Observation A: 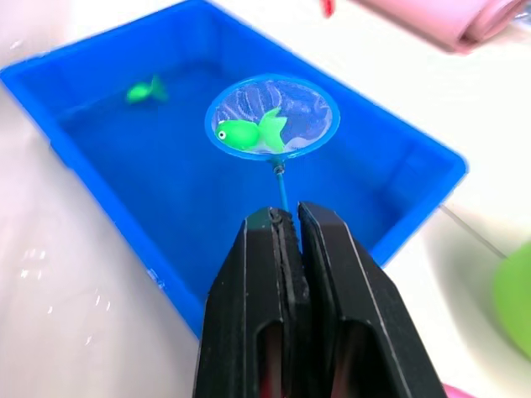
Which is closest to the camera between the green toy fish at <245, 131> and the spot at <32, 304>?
The green toy fish at <245, 131>.
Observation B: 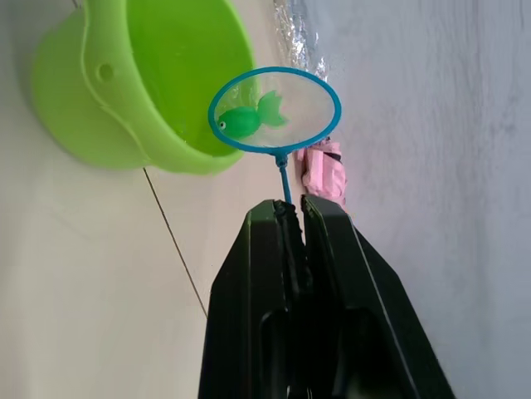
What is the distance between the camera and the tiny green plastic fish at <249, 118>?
~17.6 cm.
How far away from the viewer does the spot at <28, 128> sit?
~16.3 cm.
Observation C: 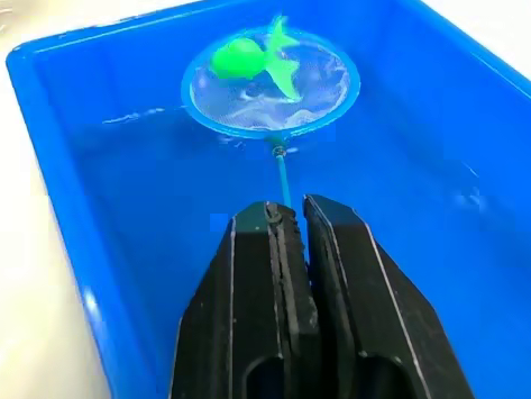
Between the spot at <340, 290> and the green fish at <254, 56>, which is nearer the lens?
The spot at <340, 290>.
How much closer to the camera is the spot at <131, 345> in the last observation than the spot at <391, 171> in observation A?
11.5 cm.
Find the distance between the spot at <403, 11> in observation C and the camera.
~22.2 cm.
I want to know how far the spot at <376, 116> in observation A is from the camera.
~22.3 cm.
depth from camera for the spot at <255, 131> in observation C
~17.5 cm.
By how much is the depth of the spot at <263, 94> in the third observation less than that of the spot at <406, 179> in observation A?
5.2 cm.
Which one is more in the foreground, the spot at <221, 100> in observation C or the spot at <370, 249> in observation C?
The spot at <370, 249> in observation C.
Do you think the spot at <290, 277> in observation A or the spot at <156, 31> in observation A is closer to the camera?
The spot at <290, 277> in observation A.
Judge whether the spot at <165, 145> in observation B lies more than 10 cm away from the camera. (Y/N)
Y.
